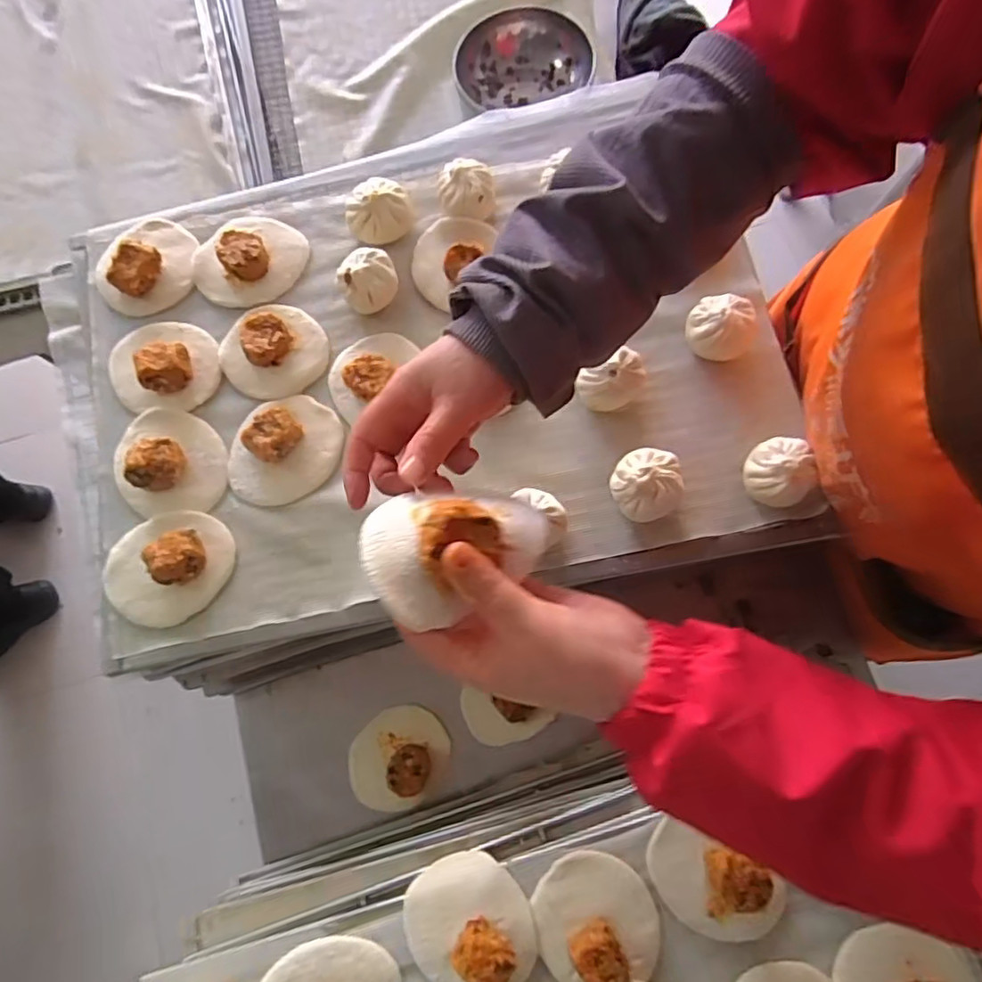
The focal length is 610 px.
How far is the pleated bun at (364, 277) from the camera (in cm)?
53.5
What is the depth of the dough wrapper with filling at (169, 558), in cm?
48.4
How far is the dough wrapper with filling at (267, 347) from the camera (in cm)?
53.0
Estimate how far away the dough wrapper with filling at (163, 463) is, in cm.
50.6
